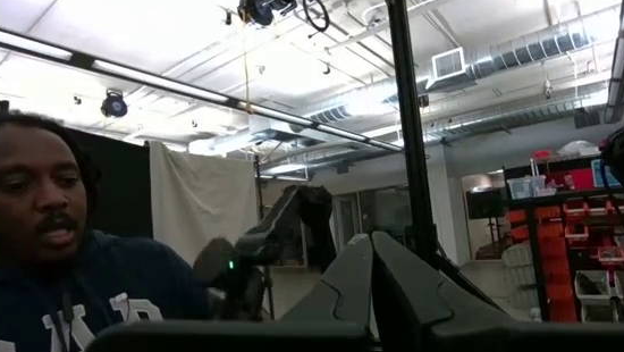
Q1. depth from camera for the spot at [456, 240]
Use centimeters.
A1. 471.5 cm

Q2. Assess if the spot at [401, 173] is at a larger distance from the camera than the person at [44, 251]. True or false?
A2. true

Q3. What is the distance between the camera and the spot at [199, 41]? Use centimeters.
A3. 335.8 cm

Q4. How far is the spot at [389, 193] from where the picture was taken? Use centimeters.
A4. 480.2 cm

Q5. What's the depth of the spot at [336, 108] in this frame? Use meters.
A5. 4.363 m

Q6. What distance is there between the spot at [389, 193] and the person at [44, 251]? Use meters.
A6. 4.494 m

